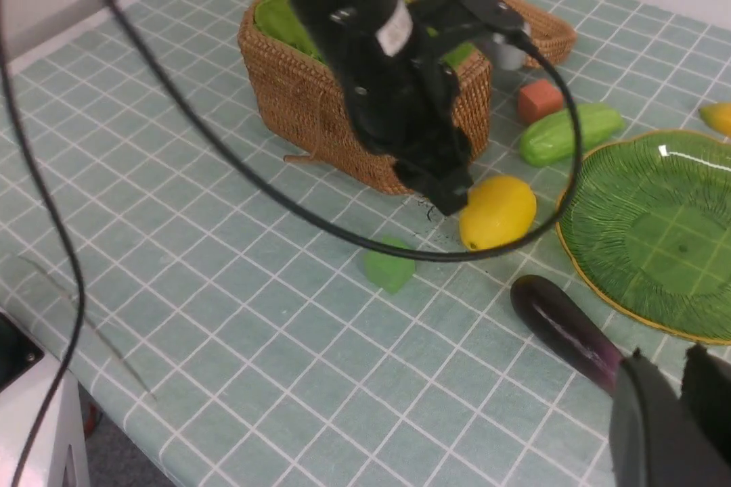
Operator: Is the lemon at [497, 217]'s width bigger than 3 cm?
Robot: Yes.
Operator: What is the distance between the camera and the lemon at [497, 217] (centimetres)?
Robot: I'd estimate 57.1 cm.
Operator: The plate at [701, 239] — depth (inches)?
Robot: Roughly 23.9 in.
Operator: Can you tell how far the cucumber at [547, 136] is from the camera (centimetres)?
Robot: Depth: 65.1 cm.
